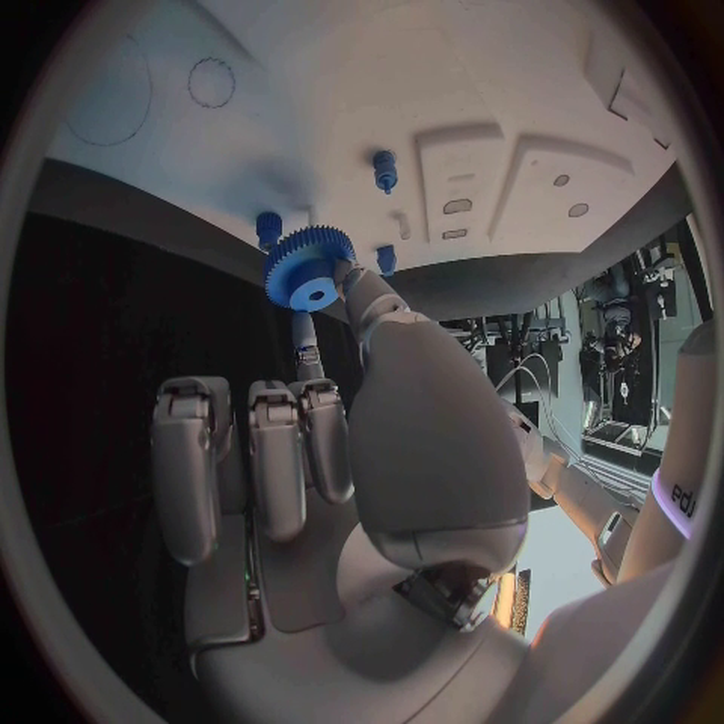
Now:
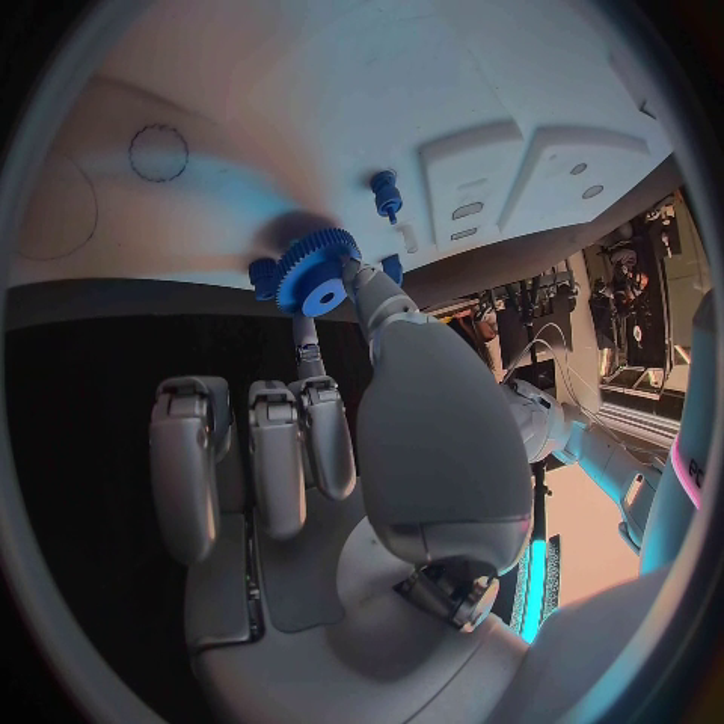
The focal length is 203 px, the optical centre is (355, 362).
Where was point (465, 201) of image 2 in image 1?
[455, 195]
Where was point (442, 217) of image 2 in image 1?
[434, 209]
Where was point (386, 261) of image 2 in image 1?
[382, 250]
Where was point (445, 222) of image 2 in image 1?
[437, 215]
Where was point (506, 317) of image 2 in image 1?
[494, 354]
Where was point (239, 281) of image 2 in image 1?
[245, 231]
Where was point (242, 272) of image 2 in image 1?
[250, 221]
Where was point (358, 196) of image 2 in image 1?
[360, 170]
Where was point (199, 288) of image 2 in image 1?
[207, 231]
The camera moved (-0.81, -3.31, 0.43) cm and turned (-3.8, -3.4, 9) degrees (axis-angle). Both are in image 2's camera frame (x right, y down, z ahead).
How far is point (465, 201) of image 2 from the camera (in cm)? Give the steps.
In image 1: (455, 195)
Lens distortion: too large to triangulate
Depth ≈ 10.3 cm
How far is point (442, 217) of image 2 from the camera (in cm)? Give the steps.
In image 1: (434, 209)
Lens distortion: too large to triangulate
Depth ≈ 12.1 cm
